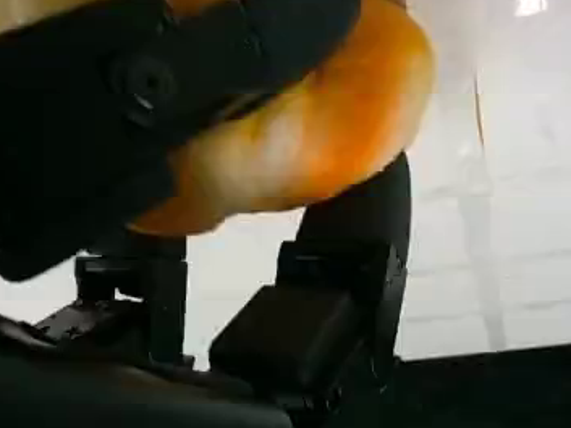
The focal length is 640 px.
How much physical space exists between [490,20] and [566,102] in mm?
47

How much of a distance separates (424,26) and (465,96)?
0.112 ft

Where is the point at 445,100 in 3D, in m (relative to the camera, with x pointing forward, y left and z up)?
(0.186, -0.047, 0.033)

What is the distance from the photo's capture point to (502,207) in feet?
0.81

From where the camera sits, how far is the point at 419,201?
243 mm

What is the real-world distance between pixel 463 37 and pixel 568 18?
25 mm

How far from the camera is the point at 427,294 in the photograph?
0.34m

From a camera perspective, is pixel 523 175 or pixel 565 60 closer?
pixel 565 60

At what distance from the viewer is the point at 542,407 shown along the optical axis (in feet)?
2.04

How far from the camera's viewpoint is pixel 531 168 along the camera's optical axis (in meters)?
0.22

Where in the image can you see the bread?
(319, 130)

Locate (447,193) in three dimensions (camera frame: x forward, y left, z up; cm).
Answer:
(23.7, -6.0, 0.8)

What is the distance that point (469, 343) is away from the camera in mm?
427

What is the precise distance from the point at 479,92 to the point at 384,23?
67 mm

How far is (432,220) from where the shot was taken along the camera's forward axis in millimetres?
258

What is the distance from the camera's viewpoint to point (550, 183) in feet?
0.76
